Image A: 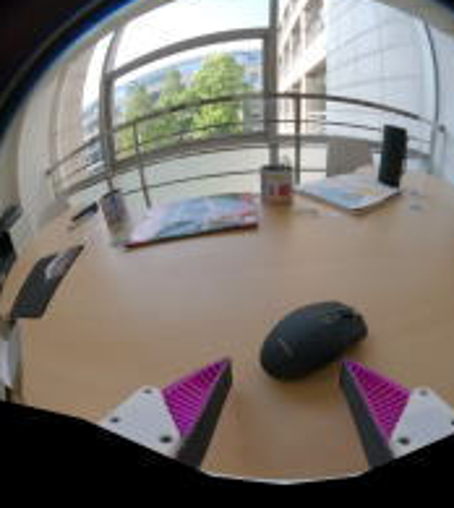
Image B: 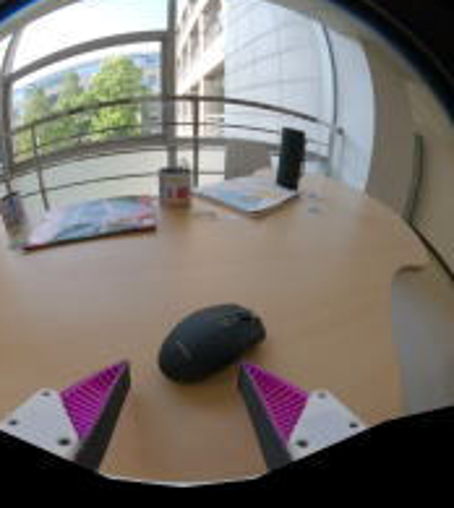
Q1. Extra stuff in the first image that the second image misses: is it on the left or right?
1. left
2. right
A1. 1.

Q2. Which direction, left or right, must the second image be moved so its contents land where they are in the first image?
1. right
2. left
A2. 1.

